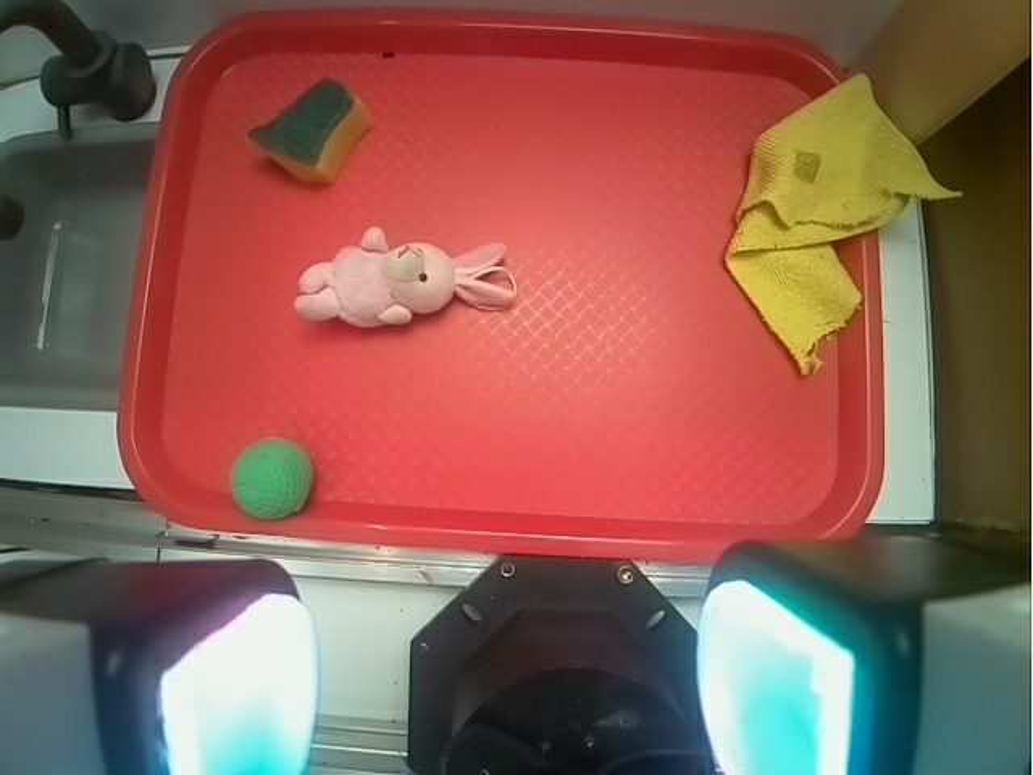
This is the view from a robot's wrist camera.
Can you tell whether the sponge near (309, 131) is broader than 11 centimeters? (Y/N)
N.
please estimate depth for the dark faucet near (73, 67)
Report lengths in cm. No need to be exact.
Looks like 29 centimeters.
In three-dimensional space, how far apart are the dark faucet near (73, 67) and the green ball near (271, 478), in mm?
Best guess: 283 millimeters.
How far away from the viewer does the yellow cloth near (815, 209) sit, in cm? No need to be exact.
It's about 29 centimeters away.
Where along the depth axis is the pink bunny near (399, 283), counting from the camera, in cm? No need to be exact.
Its depth is about 26 centimeters.
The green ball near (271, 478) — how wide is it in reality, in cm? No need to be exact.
Close to 4 centimeters.
